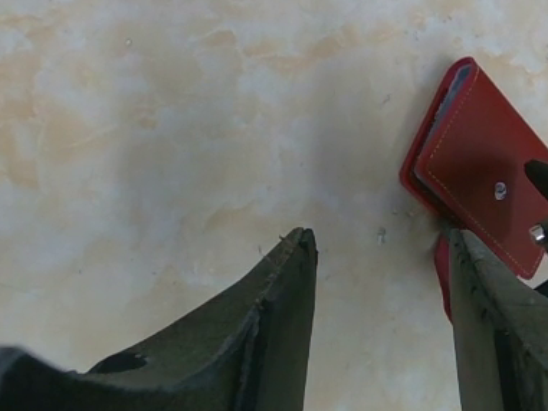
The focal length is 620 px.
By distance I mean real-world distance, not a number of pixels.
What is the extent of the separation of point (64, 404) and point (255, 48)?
227mm

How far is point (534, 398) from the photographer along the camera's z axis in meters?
0.064

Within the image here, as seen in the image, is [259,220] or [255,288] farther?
[259,220]

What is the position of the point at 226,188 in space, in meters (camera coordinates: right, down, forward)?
(-0.017, -0.007, 0.251)

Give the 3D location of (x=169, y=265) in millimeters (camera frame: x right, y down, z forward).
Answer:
(-37, 21, 241)

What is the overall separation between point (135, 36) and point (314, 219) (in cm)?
10.3

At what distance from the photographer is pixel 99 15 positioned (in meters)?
0.225

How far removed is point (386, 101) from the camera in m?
0.291

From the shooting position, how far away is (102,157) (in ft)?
0.746

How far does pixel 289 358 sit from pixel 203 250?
0.467 ft

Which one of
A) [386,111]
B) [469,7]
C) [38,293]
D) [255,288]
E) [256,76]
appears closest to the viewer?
[255,288]

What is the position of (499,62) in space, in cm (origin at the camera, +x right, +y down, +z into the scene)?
(12.8, -8.1, 33.3)

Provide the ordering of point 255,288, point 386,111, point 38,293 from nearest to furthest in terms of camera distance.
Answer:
point 255,288 → point 38,293 → point 386,111

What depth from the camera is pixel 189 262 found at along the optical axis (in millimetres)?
244

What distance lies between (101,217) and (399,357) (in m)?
0.155

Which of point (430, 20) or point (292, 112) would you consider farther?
point (430, 20)

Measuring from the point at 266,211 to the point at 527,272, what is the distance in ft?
0.509

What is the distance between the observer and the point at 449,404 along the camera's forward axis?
0.317 m

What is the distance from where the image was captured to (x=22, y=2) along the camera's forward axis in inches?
8.38

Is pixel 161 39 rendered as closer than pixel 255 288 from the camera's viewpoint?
No

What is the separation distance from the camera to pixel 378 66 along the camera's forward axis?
0.947ft

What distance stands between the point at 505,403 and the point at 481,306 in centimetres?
2.1

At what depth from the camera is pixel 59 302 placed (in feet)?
0.729
